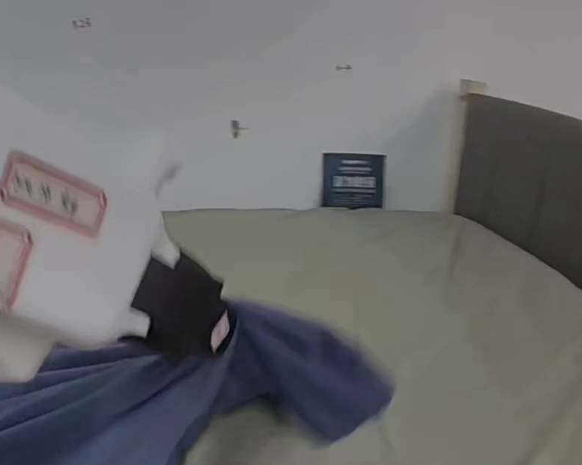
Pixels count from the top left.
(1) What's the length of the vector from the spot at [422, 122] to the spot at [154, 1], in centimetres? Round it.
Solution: Somewhere around 73 cm.
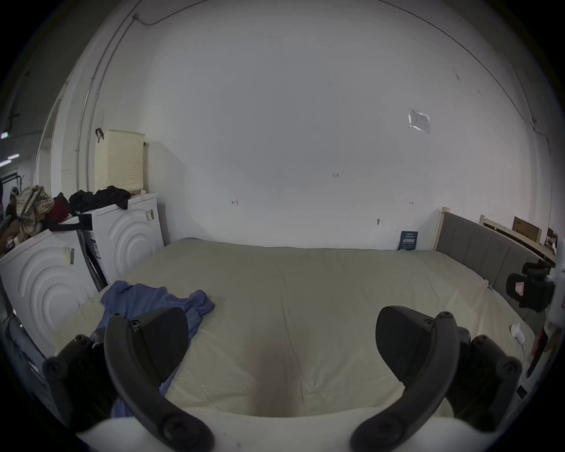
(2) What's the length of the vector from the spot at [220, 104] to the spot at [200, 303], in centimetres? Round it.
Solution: Somewhere around 117 cm.
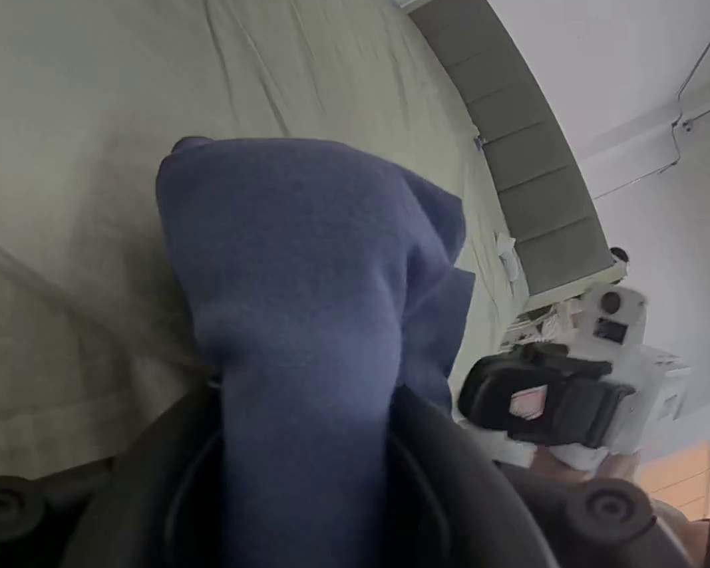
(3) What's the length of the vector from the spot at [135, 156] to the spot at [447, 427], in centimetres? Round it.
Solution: Somewhere around 13 cm.
